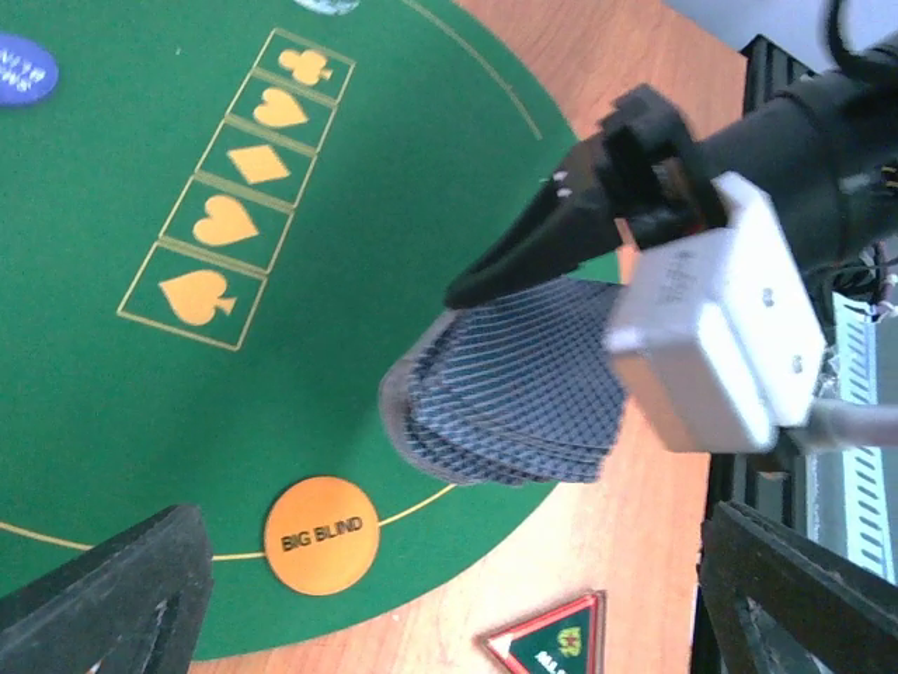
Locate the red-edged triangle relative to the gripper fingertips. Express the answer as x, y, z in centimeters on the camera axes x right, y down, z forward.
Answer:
(5.2, 10.8, 16.0)
